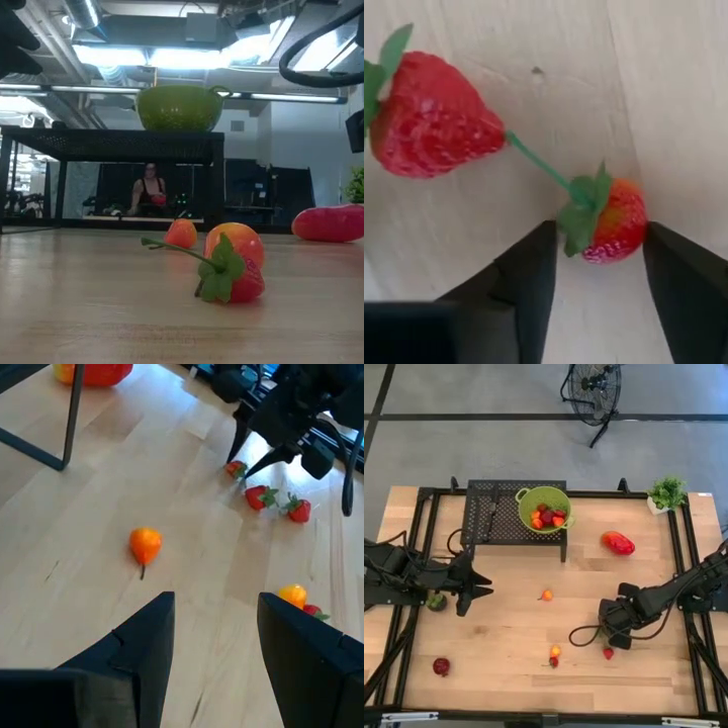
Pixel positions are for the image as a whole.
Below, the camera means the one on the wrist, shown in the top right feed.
Query: What's farther from the viewpoint: the small strawberry at (x=606, y=220) or the bigger strawberry at (x=433, y=114)?
A) the small strawberry B) the bigger strawberry
Result: A
Query: Report the depth value at pixel (x=432, y=241).
A) 60mm B) 111mm
Result: B
Query: is pixel (x=618, y=182) further away than 80mm from cam
A) No B) Yes
Result: B
Query: I'm wondering how far the bigger strawberry at (x=433, y=114) is from the small strawberry at (x=606, y=220).
A) 26mm B) 55mm C) 38mm
Result: B
Query: Pixel (x=438, y=249) is less than 70mm from camera, true?
A) Yes B) No
Result: B
Query: Looking at this photo, what's the depth of pixel (x=575, y=65)?
A) 99mm B) 57mm
Result: A
